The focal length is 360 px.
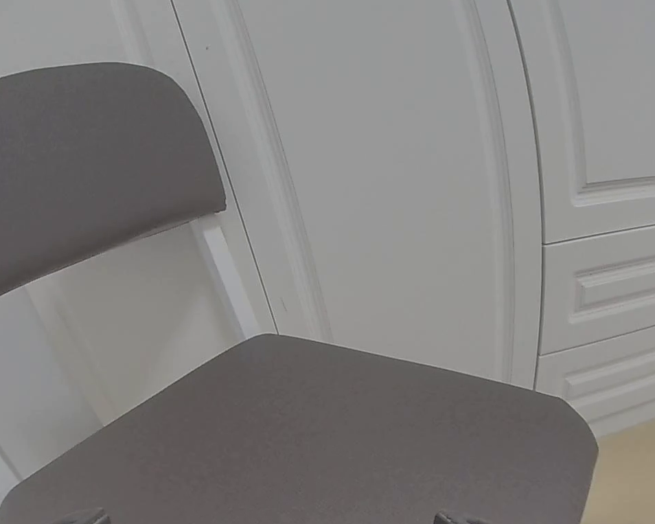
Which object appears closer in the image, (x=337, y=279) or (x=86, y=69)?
(x=86, y=69)

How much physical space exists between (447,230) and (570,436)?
0.325 m

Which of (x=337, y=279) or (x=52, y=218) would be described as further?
(x=337, y=279)

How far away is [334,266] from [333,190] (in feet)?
0.324

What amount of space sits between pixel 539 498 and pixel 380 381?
153 millimetres

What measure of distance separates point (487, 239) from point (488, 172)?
0.088m

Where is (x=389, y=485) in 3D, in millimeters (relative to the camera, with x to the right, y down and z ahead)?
(40, 126, 179)

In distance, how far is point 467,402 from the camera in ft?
0.774

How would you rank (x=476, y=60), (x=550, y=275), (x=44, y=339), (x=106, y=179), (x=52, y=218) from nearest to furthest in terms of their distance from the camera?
(x=52, y=218) → (x=106, y=179) → (x=476, y=60) → (x=550, y=275) → (x=44, y=339)

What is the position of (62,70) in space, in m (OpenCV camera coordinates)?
(-0.260, -0.215, 0.295)

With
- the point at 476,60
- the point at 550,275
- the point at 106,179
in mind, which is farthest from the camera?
the point at 550,275

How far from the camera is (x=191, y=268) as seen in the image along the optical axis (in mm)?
475

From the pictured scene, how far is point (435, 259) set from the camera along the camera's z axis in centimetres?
48.7

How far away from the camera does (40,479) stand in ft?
0.712

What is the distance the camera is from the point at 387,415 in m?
0.239

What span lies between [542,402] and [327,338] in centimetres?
33.3

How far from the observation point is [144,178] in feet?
1.118

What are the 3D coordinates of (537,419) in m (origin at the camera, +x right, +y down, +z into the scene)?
(0.143, 0.095, 0.205)

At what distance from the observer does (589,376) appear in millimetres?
551

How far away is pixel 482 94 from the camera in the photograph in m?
0.430

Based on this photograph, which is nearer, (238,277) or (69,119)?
(69,119)

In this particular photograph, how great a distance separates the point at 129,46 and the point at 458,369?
0.651 m

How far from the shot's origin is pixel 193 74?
0.408m
